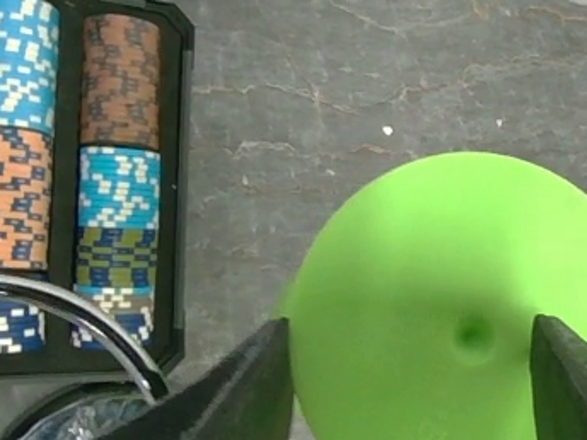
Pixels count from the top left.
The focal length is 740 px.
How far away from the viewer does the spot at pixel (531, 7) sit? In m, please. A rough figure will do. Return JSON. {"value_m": 0.58}
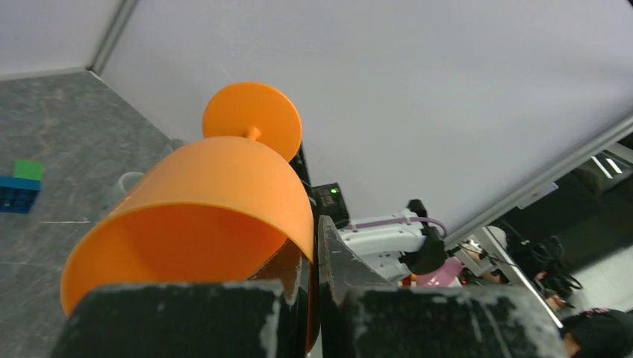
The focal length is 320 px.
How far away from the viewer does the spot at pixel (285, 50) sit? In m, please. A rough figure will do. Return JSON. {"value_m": 0.77}
